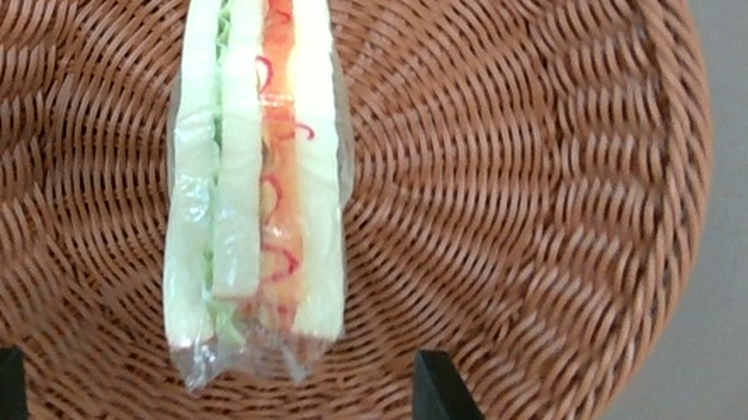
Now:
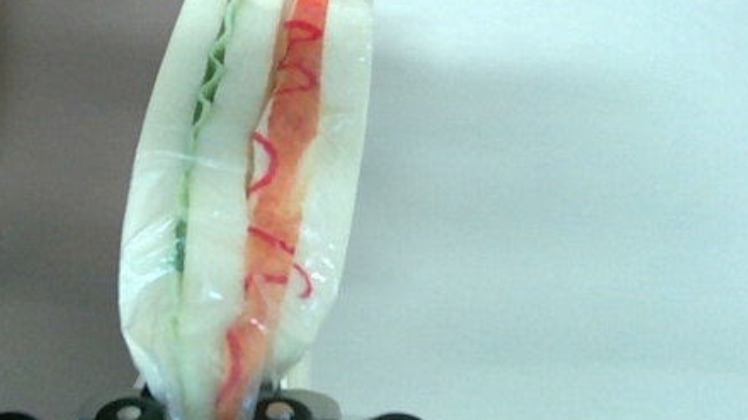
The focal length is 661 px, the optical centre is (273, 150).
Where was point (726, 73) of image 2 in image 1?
out of view
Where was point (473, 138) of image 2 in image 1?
out of view
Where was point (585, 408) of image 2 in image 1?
out of view
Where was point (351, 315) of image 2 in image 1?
out of view
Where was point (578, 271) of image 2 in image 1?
out of view
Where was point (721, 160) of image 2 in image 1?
out of view
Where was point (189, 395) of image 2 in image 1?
moved
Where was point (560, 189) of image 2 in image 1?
out of view
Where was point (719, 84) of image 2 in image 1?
out of view
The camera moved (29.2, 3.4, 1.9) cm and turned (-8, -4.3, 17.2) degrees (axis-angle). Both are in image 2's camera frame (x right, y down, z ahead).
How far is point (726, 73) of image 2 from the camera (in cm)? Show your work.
Same point in image 1: out of view, so can't triangulate
Depth ≈ 27.8 cm
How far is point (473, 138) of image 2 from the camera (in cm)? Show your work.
Same point in image 1: out of view, so can't triangulate
Depth ≈ 28.8 cm
